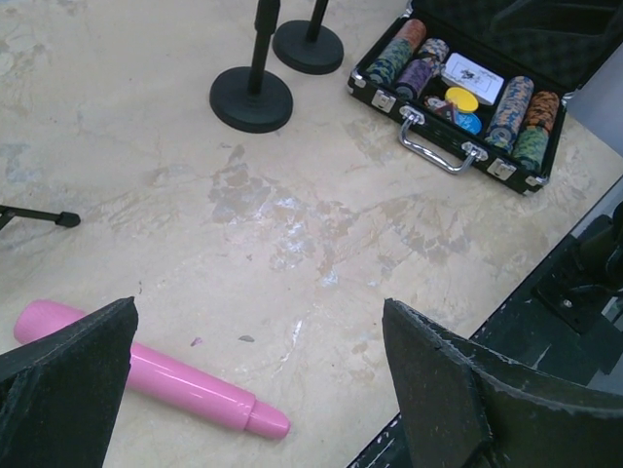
### In this image, which is closer: the beige tabletop seen at (252, 215) or point (439, 211)?
1. point (439, 211) 2. the beige tabletop seen at (252, 215)
2

### Can you tell me whether point (172, 160) or the glossy pink stick microphone seen at (175, 381) is closer to the camera?
1. point (172, 160) 2. the glossy pink stick microphone seen at (175, 381)
2

### Point (131, 188) is how far from the camera?
1. 263.1 cm 2. 80.1 cm 3. 44.2 cm 4. 145.2 cm
3

### How far away does point (418, 188) sit from the point where this was shot?
1. 109.0 cm 2. 55.2 cm 3. 28.0 cm
2

### What's the extra depth of point (156, 265) beyond point (458, 445)?
1. 52.7 cm 2. 87.6 cm 3. 31.7 cm
3

